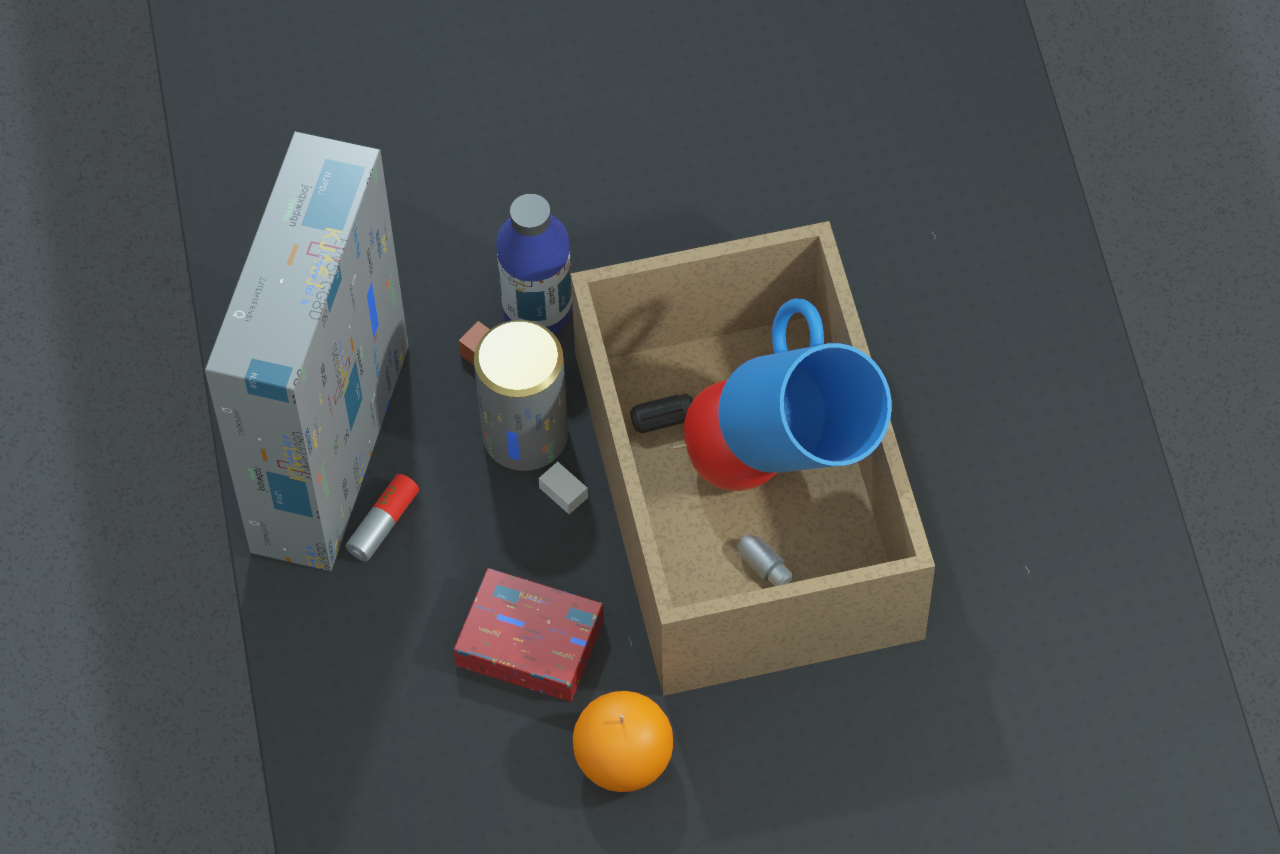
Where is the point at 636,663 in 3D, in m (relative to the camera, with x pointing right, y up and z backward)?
(-0.003, -0.175, -2.512)

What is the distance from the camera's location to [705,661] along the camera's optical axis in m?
2.46

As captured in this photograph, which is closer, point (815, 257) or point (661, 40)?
point (815, 257)

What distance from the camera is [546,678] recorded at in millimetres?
2476

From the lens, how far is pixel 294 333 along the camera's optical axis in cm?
233.4

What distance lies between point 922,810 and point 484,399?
442mm

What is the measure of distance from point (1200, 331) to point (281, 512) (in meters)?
1.48

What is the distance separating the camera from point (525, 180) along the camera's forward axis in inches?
107.21

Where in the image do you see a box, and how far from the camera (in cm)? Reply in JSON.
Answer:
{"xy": [529, 634], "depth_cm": 249.3}

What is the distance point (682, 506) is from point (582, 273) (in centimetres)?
19.4

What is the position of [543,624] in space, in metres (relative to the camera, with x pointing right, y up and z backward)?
(-0.071, -0.146, -2.497)

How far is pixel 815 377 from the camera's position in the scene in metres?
2.52

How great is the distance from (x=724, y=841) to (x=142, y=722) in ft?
3.83

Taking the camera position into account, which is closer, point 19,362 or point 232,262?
point 232,262

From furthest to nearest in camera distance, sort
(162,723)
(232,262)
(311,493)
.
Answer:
1. (162,723)
2. (232,262)
3. (311,493)

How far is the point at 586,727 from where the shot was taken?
2.42 m

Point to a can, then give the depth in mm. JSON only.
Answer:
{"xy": [521, 395], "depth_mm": 2489}

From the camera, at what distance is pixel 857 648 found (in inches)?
98.64

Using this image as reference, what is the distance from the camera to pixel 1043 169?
272.1 cm
